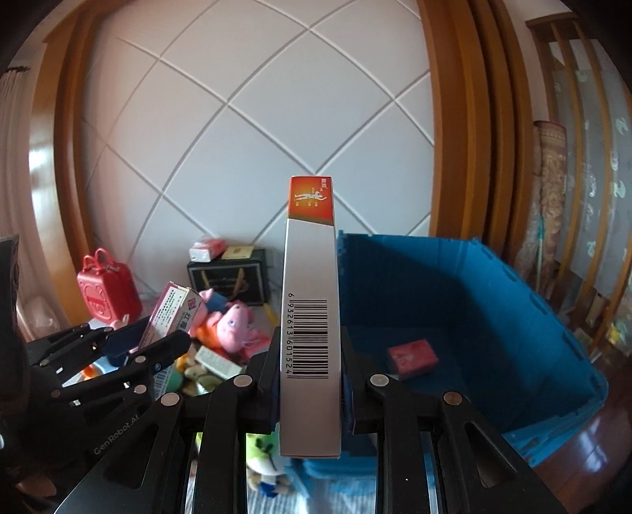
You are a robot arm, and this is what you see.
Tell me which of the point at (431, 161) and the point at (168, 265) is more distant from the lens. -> I'd go with the point at (168, 265).
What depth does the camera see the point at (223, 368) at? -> Its depth is about 0.462 m.
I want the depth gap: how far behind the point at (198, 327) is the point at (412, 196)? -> The gap is 0.245 m.
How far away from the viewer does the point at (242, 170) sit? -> 0.776 m or so.
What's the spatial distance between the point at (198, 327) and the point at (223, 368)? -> 0.182 m
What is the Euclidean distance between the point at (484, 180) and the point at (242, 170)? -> Estimated: 0.862 m.
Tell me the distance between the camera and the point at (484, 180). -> Estimated at 0.657 m.
